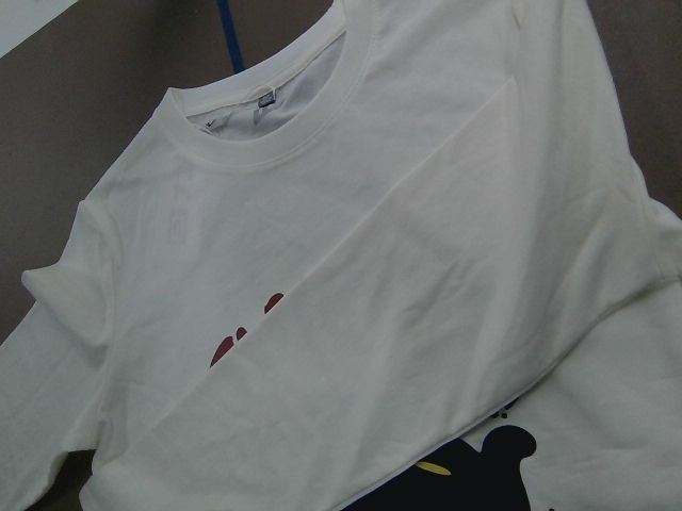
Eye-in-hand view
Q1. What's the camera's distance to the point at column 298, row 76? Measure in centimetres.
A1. It's 37.3 centimetres away.

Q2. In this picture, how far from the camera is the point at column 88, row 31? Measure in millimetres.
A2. Roughly 472 millimetres from the viewpoint.

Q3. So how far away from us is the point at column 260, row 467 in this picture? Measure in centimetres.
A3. The camera is 34.4 centimetres from the point at column 260, row 467.

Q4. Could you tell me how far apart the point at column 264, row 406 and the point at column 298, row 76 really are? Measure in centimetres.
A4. Close to 24.5 centimetres.

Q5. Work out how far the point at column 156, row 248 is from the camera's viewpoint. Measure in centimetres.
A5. Looks like 40.8 centimetres.

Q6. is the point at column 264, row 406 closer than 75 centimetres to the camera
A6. yes

